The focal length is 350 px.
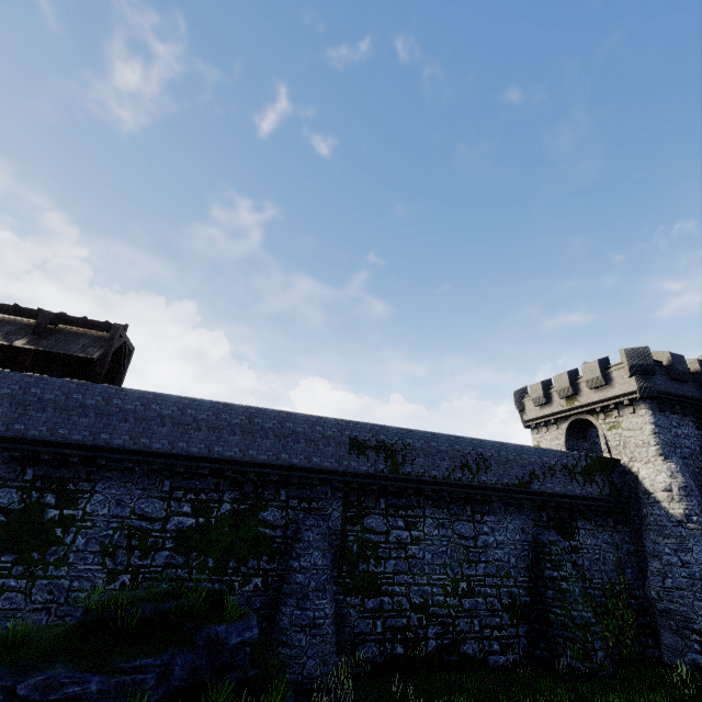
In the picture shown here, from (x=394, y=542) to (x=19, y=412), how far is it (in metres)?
17.1

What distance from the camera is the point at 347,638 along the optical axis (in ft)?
49.2

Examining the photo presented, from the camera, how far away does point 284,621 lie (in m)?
13.7

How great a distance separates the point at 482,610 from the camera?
17.1 m

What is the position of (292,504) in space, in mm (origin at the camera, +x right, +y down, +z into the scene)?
(-2730, 7118, 16328)

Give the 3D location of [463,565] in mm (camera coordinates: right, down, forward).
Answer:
(5661, 10796, 17672)

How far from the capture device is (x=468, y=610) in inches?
667

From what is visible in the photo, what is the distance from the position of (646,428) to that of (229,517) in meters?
24.6

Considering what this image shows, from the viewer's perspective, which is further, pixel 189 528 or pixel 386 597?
pixel 386 597

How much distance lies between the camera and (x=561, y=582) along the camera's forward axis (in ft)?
58.0

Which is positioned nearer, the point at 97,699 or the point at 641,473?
the point at 97,699

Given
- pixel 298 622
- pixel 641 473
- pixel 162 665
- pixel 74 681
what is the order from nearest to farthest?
pixel 74 681
pixel 162 665
pixel 298 622
pixel 641 473

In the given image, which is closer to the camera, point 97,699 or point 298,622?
point 97,699

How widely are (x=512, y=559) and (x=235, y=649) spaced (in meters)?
14.5

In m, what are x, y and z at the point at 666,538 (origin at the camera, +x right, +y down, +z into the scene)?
(17.24, 10.22, 19.19)

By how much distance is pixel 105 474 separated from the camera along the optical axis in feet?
47.8

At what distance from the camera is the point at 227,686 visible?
936 cm

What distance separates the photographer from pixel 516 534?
1917 centimetres

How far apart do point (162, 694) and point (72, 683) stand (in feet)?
6.75

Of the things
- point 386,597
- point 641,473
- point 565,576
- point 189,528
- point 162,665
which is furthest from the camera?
point 641,473

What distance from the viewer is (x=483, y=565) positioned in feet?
59.0

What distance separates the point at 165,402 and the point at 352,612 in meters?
12.5

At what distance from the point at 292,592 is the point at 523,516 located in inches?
524
